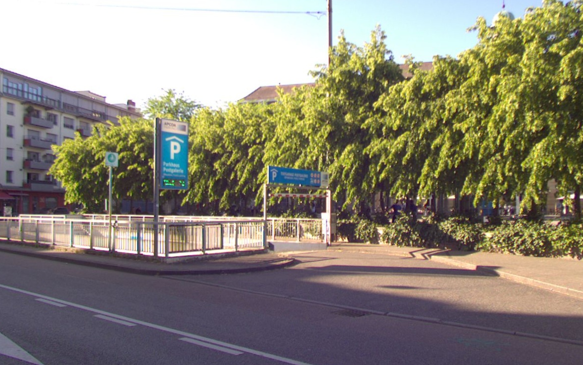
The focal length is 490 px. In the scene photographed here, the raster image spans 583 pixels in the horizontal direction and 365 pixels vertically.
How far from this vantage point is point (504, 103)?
14.2 metres

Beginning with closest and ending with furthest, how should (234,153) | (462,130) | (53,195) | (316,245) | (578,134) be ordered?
(578,134)
(462,130)
(316,245)
(234,153)
(53,195)

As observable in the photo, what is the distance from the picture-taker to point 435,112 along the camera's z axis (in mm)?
16454

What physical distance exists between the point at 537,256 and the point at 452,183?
3428mm

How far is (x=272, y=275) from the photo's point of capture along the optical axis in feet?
38.3

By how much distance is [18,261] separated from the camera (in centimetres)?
1500

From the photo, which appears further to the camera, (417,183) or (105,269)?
(417,183)

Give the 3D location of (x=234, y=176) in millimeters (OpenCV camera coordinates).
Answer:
(-3191, -290, 27625)

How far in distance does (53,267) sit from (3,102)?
57.1 meters

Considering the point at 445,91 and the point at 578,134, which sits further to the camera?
the point at 445,91

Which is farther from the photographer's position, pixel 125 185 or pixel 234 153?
pixel 125 185

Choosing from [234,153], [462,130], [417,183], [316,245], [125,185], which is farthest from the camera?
[125,185]

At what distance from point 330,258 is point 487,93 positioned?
686 centimetres

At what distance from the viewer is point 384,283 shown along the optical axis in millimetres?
10635

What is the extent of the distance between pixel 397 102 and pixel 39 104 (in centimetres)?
6285

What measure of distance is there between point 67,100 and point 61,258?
64102 millimetres

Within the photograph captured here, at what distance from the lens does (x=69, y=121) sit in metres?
72.8

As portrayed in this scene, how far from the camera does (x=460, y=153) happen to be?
15.6 m

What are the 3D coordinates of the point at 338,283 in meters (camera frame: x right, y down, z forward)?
(1.03, 2.14, 10.75)

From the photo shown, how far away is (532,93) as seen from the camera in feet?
43.1

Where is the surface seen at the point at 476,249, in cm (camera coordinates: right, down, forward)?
(597, 209, 1595)

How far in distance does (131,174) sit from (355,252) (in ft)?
66.4

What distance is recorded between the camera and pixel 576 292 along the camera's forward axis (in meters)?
9.03
